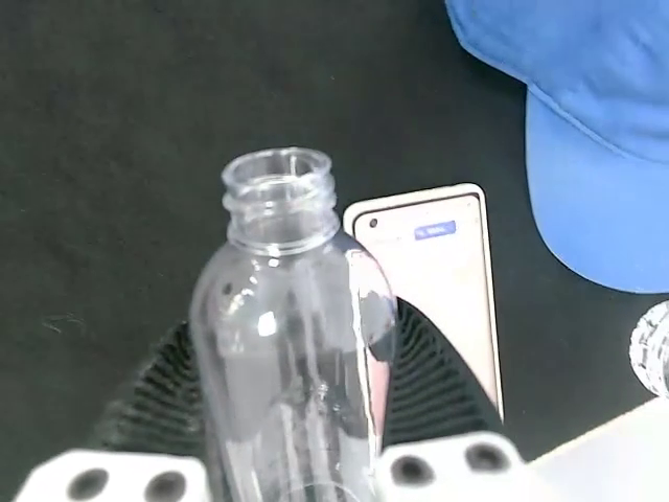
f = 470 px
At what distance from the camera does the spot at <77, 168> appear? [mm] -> 200 mm.
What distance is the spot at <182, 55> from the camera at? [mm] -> 205 mm.
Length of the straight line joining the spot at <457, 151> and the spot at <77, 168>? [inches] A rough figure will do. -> 7 in.
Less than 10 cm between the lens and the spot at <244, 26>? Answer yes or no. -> No.
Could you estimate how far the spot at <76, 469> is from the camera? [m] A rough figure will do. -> 0.08 m.
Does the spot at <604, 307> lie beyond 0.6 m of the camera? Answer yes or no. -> No.
